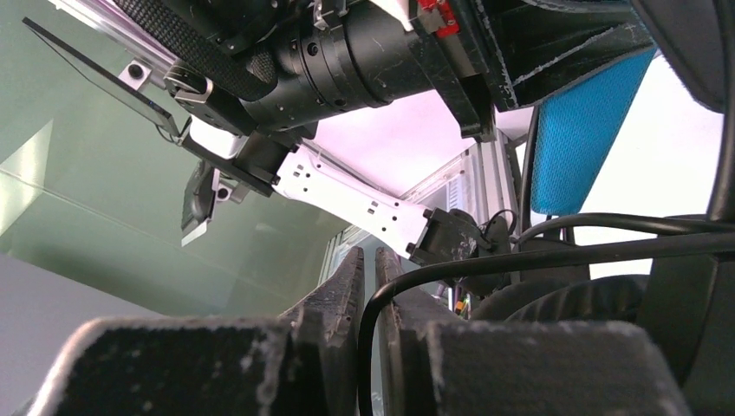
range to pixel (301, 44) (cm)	17.1
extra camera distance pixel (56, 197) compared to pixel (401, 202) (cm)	90.5
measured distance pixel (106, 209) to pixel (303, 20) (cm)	156.1
